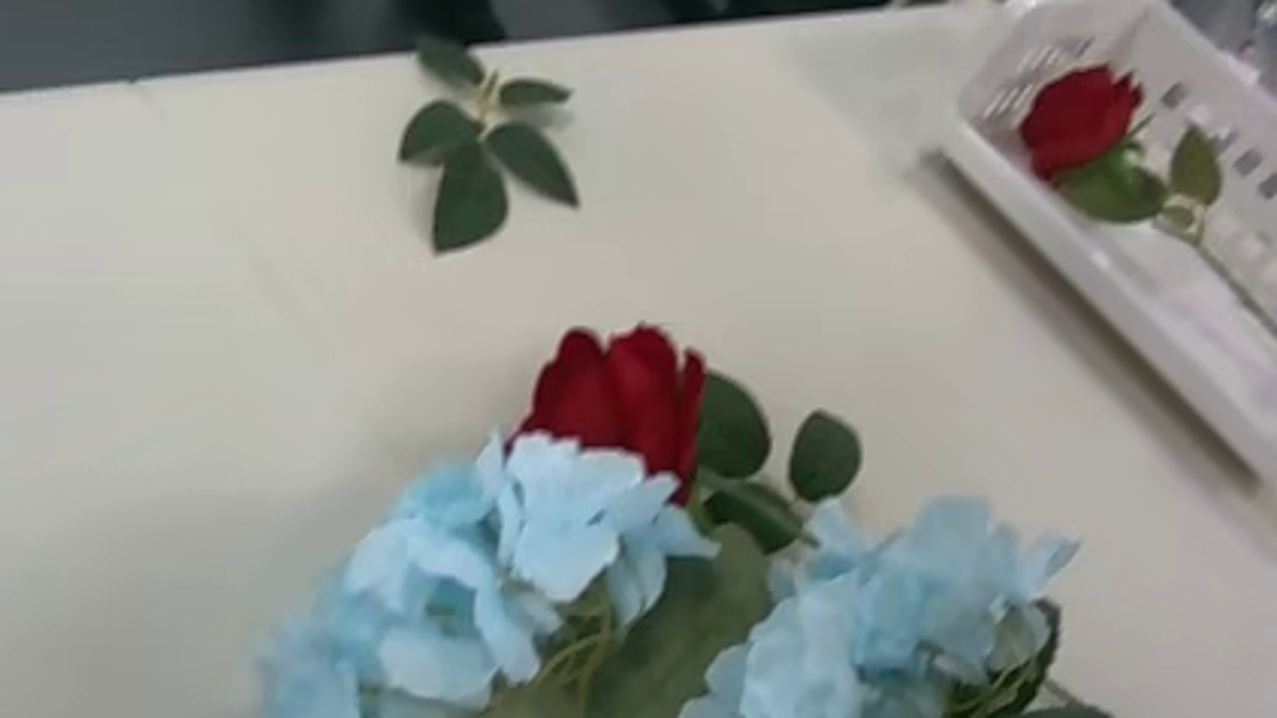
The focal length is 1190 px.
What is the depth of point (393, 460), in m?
0.46
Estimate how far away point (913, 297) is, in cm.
69.6
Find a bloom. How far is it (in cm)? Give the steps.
Pixel: (1082, 116)
Edges: (1065, 78), (1099, 158)
Size in pixels = sqrt((1099 - 1065)**2 + (158 - 78)**2) = 87 px
Actual size ~ 6.3 cm
Depth = focal length * actual size / size in pixels = 1190 * 6.3 / 87 = 86.2 cm
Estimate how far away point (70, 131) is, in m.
0.49
